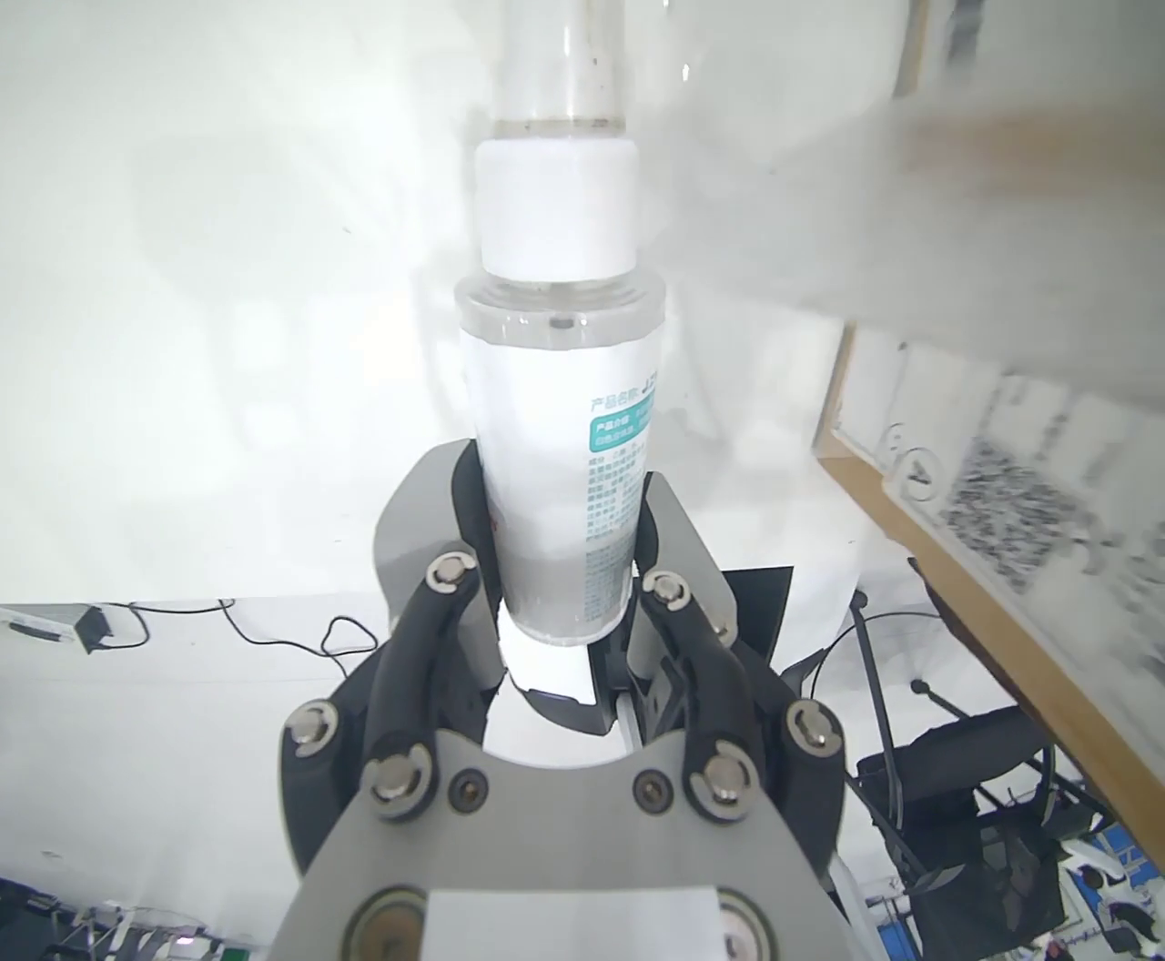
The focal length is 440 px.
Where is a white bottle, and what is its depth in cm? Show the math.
Location: (560, 328)
Edges: (462, 323), (661, 323)
Span in pixels = 661 - 462 = 199 px
Actual span: about 3.6 cm
Distance from the camera = focal length * actual span / span in pixels = 440 * 3.6 / 199 = 8.0 cm
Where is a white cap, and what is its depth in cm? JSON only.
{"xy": [556, 201], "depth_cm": 6.5}
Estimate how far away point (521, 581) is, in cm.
11.6
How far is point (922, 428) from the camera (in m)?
0.12
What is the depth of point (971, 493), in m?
0.10
